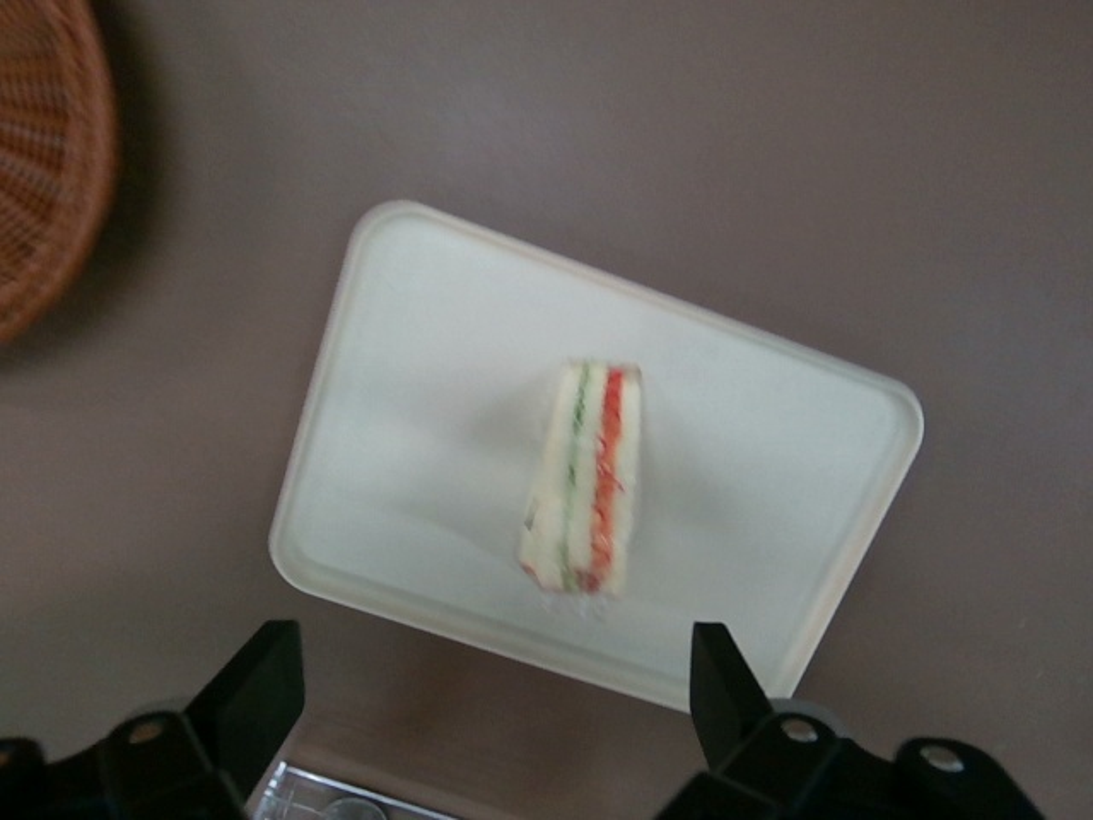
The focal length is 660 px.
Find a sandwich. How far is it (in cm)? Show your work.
Pixel: (586, 474)
Edge pixels: (537, 468), (638, 487)
Span in pixels = sqrt((638 - 537)^2 + (487 - 468)^2) = 103 px
True span: about 6.0 cm
Distance = focal length * true span / span in pixels = 660 * 6.0 / 103 = 38.4 cm
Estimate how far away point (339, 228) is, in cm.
40.0
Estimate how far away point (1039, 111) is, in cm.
38.3
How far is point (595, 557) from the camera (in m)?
0.353
